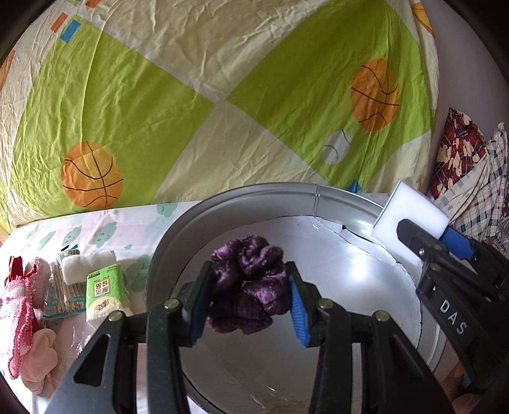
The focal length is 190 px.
So which is further, the basketball-print quilt near [128, 102] or the white roll near [85, 265]? Answer: The basketball-print quilt.
How wide do my fingers need to spread to hold the purple fluffy scrunchie near [251, 289]? Answer: 3.8 cm.
what is distance of the purple fluffy scrunchie near [251, 289] to the camera Answer: 9.3 cm.
